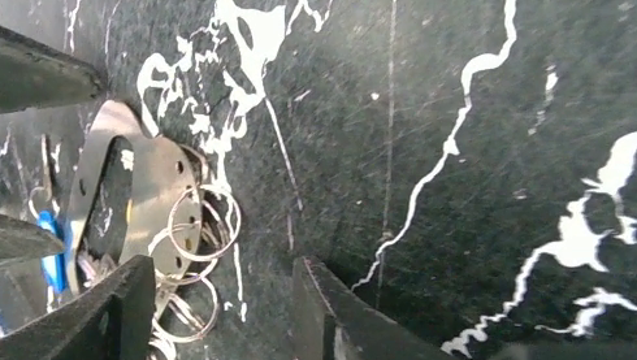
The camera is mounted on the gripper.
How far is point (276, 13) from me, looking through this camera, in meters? I'd estimate 0.142m.
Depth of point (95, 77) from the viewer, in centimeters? I'd estimate 20.0cm.
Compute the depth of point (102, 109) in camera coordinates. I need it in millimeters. The camera is 211mm from point (102, 109).
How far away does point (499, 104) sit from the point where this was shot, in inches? The depth is 4.3in.
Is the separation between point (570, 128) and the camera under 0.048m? no
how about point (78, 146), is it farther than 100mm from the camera yes
